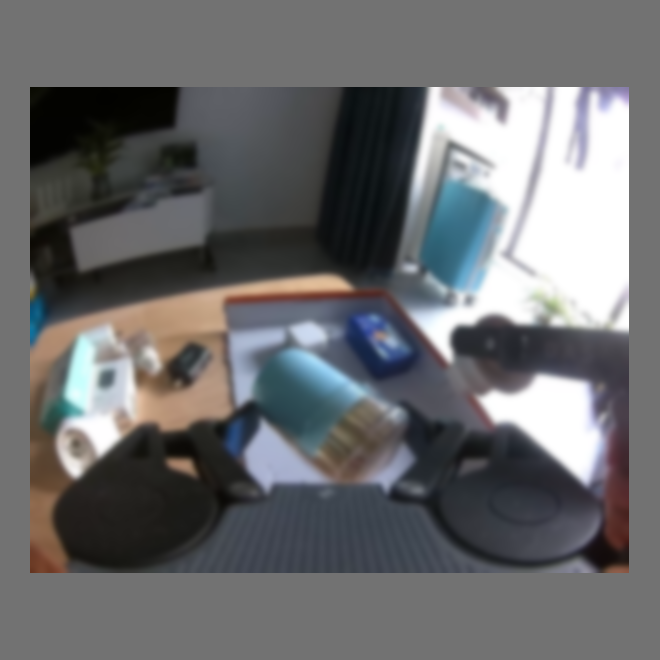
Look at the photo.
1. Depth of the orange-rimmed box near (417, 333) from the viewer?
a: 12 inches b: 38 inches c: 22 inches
a: 12 inches
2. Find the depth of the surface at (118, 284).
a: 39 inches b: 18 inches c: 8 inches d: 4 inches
a: 39 inches
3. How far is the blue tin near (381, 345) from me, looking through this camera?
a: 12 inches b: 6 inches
a: 12 inches
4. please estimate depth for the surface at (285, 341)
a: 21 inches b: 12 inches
b: 12 inches
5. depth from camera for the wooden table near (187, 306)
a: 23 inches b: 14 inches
b: 14 inches
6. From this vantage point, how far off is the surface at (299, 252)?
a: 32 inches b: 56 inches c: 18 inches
b: 56 inches
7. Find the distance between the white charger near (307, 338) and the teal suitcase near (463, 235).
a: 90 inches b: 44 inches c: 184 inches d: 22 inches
b: 44 inches
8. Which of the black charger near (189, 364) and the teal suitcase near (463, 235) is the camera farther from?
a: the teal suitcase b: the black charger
a: the teal suitcase
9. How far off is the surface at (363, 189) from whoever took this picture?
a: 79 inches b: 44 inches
b: 44 inches
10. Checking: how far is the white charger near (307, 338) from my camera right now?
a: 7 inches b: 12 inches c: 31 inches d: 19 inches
b: 12 inches
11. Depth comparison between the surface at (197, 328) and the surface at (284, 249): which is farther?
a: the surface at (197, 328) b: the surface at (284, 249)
b: the surface at (284, 249)
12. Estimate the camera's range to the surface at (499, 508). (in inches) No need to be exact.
2 inches
